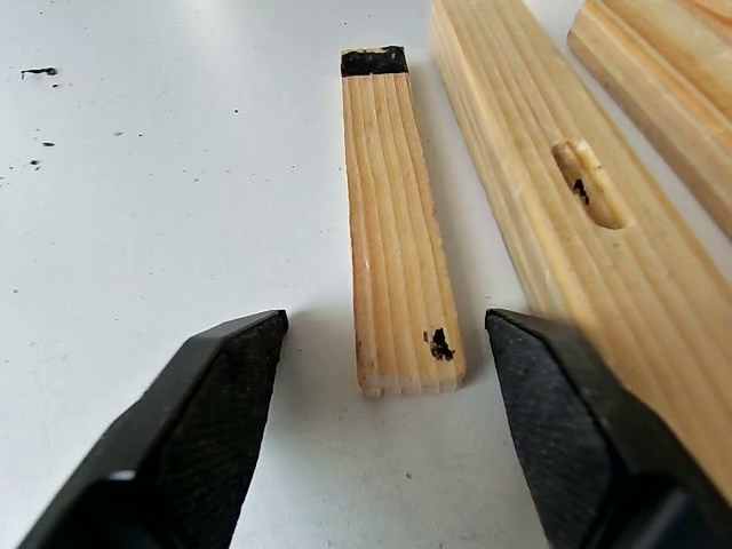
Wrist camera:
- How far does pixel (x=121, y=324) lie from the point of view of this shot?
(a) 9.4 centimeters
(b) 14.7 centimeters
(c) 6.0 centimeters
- a
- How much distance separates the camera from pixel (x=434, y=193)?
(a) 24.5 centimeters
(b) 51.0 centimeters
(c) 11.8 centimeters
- c
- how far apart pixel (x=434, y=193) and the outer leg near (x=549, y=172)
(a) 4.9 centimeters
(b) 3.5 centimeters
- b
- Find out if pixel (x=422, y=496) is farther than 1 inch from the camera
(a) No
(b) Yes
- b
